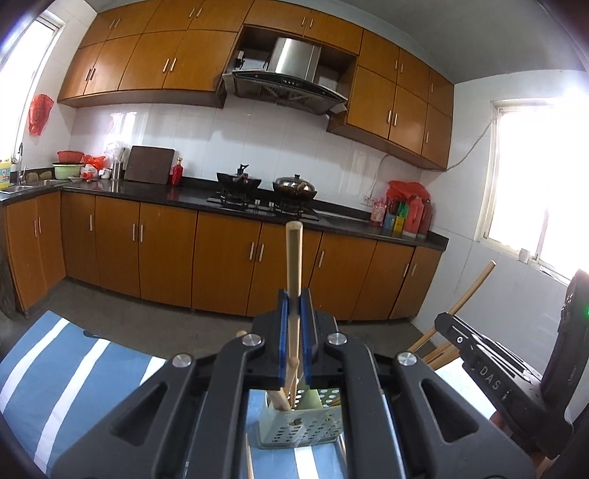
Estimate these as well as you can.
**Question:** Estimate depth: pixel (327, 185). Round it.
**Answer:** 1.9 m.

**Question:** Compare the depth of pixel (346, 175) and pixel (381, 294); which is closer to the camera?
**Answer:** Pixel (381, 294).

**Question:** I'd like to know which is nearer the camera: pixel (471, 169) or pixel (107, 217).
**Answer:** Pixel (107, 217).

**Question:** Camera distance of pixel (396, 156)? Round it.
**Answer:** 1.9 m.

